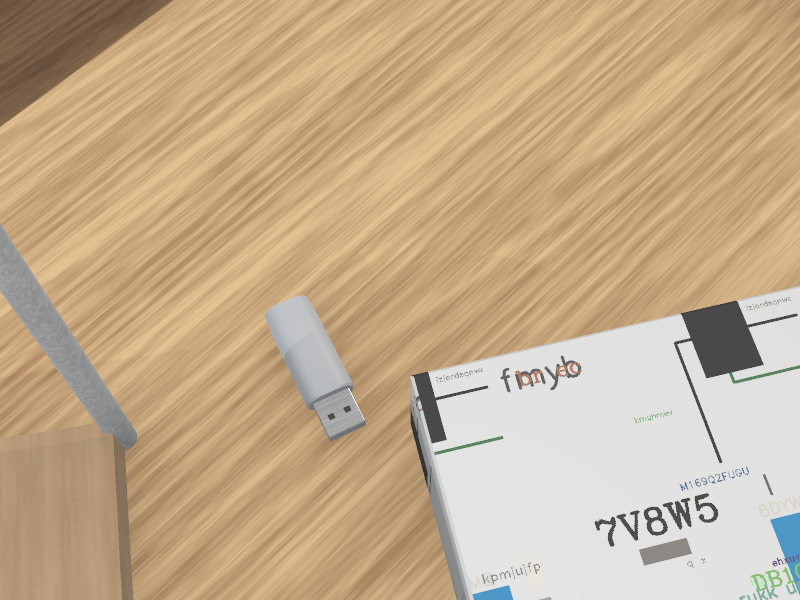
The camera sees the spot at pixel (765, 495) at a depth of 29.7 centimeters.
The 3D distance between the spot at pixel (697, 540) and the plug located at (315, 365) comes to 12.3 centimeters.
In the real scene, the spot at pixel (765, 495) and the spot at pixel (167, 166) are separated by 22.1 centimeters, point to point.
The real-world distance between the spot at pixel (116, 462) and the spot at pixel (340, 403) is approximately 6.8 centimeters.
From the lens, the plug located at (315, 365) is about 34.7 centimeters away.
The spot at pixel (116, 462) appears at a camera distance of 33.2 centimeters.
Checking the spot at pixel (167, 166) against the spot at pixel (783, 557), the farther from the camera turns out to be the spot at pixel (167, 166).
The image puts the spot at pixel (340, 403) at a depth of 34.5 centimeters.
